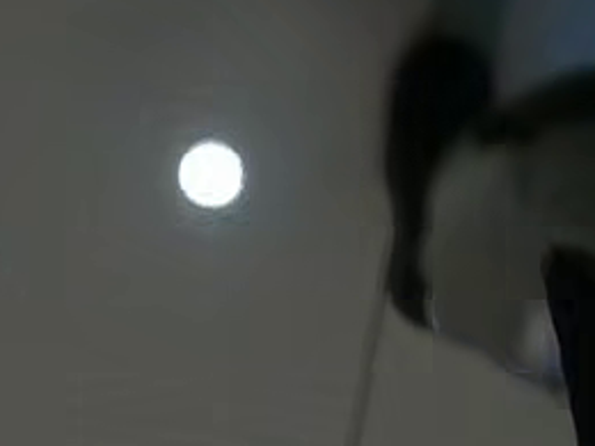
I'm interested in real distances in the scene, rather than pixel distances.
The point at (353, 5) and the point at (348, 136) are 8.0 centimeters apart.
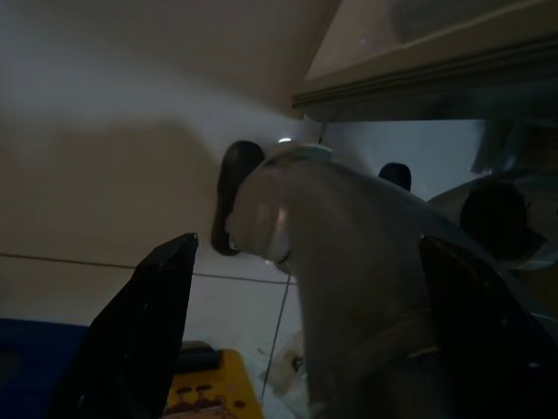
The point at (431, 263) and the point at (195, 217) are 55.7 centimeters apart.
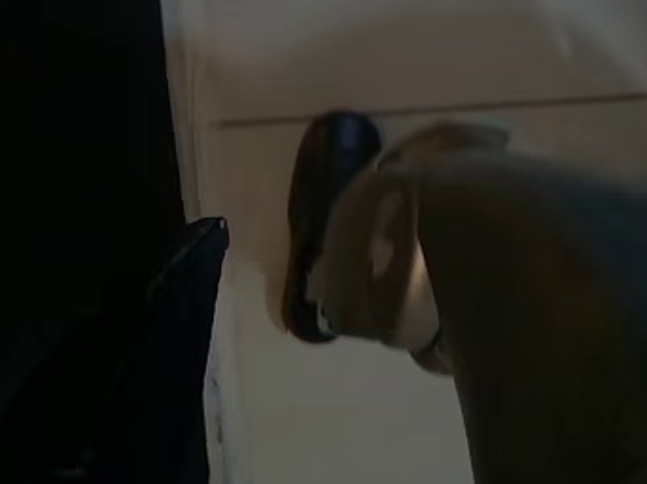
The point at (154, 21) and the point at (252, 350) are 27.3 centimeters apart.
